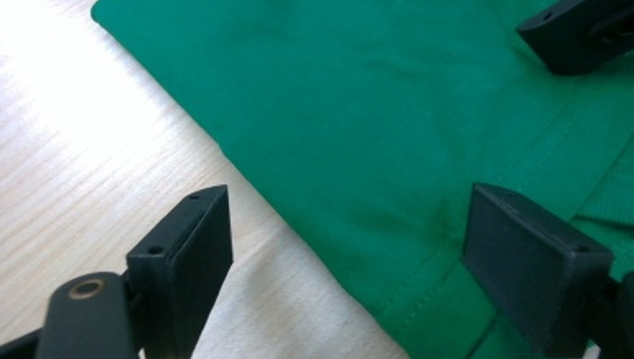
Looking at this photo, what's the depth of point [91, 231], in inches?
Looks like 5.2 inches.
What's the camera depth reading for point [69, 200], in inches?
Roughly 5.6 inches from the viewpoint.
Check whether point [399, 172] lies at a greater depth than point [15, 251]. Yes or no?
no
